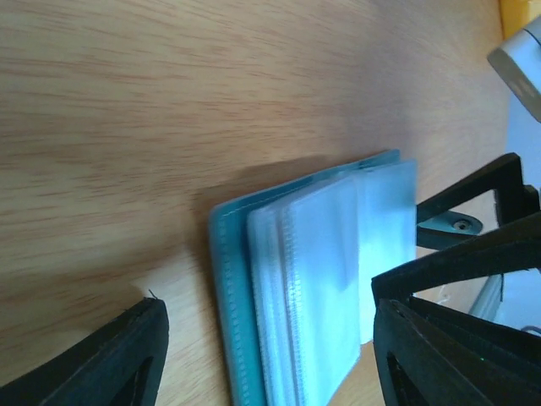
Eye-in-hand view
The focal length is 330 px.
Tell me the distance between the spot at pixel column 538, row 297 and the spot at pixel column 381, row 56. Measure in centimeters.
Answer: 69.0 cm.
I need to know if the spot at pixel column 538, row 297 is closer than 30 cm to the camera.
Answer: No.
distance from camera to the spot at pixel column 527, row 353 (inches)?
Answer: 4.6 in.
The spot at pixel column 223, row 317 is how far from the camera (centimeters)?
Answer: 11.3 cm.
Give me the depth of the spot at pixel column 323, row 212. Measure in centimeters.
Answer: 13.1 cm.
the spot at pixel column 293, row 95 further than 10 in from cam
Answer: No.
